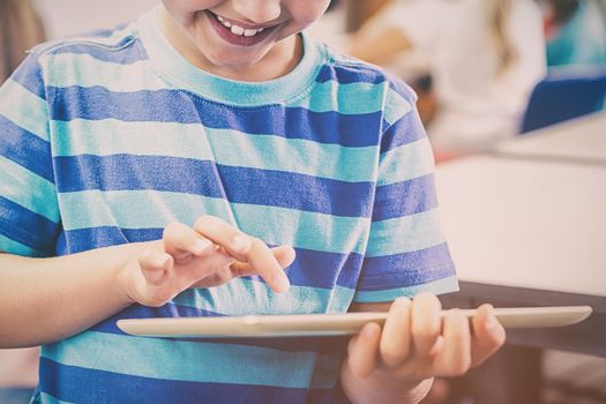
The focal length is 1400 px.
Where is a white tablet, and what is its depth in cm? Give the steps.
Position in the image: (328, 323)
Opposite edges: (120, 327), (591, 309)
Size in pixels = sqrt((591 - 120)^2 + (327 - 309)^2) = 471 px
Actual size ≈ 24.0 cm
Depth = focal length * actual size / size in pixels = 1400 * 24.0 / 471 = 71.3 cm
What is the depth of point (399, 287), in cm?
83.8
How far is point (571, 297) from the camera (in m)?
0.933
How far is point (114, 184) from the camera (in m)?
0.808
